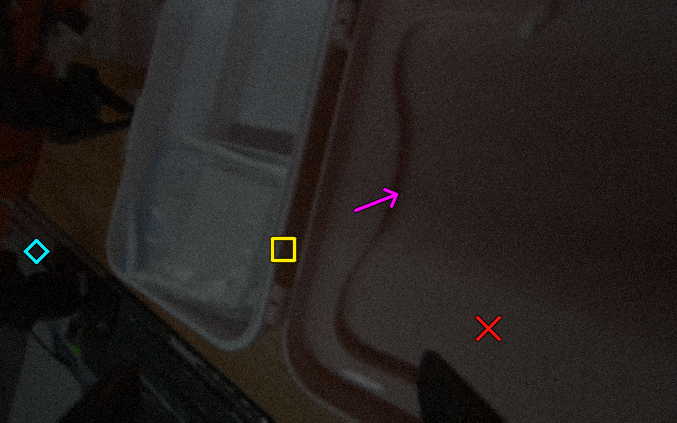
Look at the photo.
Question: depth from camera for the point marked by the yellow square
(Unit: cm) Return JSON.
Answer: {"result_cm": 19.4}

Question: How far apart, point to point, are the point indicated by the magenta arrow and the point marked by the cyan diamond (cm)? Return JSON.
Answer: {"result_cm": 67.0}

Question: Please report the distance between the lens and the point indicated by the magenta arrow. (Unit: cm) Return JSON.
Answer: {"result_cm": 19.7}

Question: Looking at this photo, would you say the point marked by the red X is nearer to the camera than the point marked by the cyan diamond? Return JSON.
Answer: {"result": true}

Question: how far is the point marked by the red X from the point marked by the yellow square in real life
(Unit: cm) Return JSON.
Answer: {"result_cm": 10.7}

